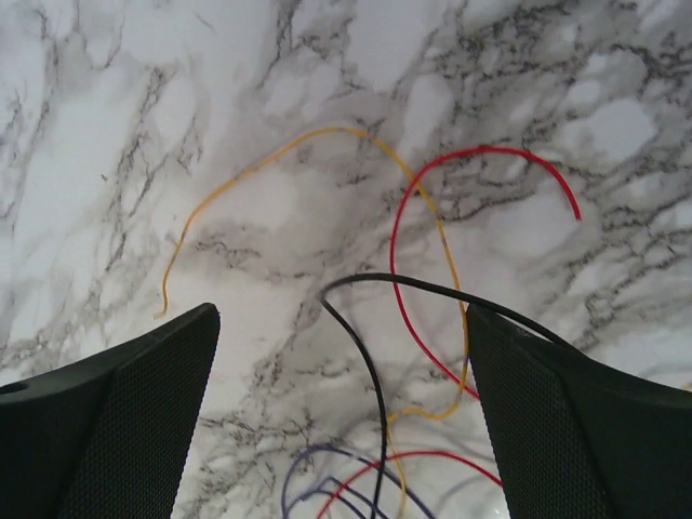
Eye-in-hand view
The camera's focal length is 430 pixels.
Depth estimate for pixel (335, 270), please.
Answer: 20.2 cm
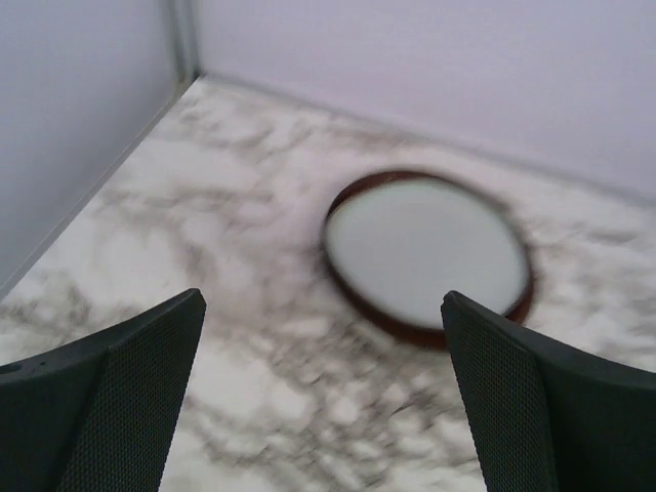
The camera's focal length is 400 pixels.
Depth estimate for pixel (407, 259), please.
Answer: 36.5 cm
